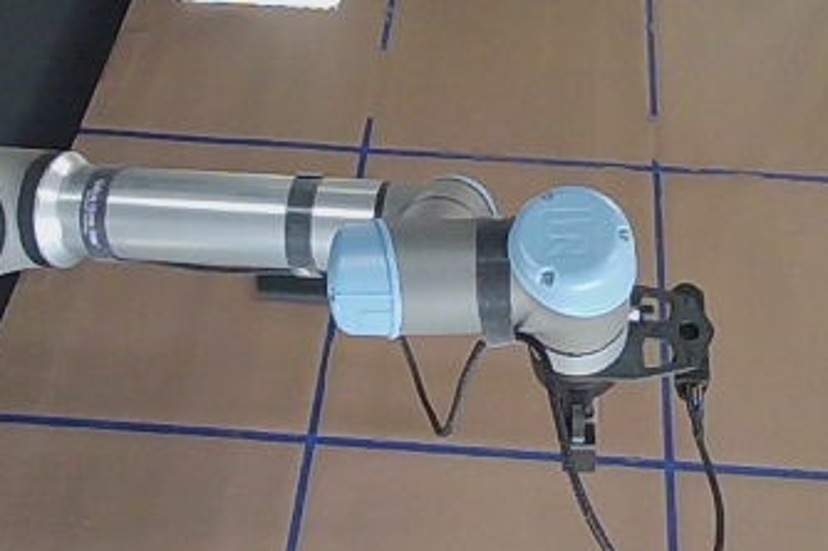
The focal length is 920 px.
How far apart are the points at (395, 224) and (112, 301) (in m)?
0.673
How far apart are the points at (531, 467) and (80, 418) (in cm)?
51.2
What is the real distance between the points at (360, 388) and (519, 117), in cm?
44.6
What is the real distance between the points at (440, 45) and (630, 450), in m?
0.656
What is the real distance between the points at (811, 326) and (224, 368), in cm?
70.3
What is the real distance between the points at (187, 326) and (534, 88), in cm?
57.2
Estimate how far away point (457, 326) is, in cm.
57.8
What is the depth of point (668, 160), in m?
1.252
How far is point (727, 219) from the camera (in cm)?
119.4
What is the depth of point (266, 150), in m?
1.251
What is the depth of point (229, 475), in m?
1.003
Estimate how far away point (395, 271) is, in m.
0.568
